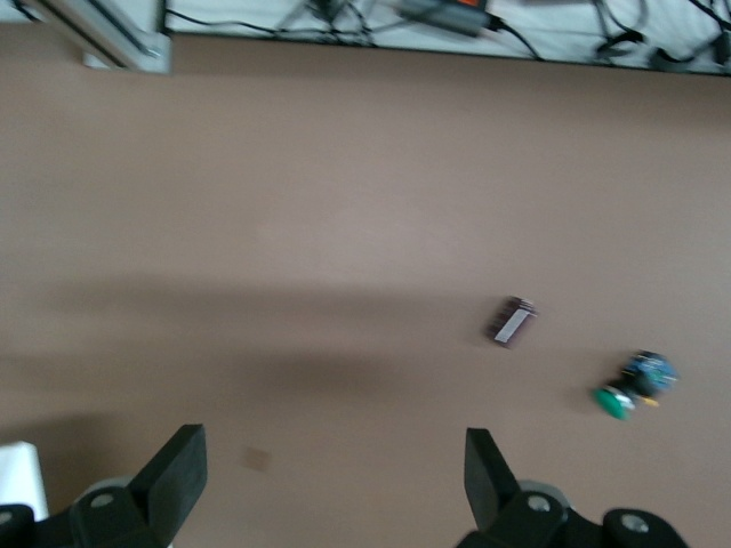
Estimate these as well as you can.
Relative to the jaws, the side-to-side position of the green-capped switch seen at [636, 384] is 0.301 m to the right.
The TCP must translate sideways to align with the small purple block seen at [512, 320], by 0.166 m to the right.
Along where the gripper points, the separation between its tips and the small purple block seen at [512, 320] is 0.301 m.
Moving straight along its axis, the tool tip reaches the level of the green-capped switch seen at [636, 384] after 0.294 m.
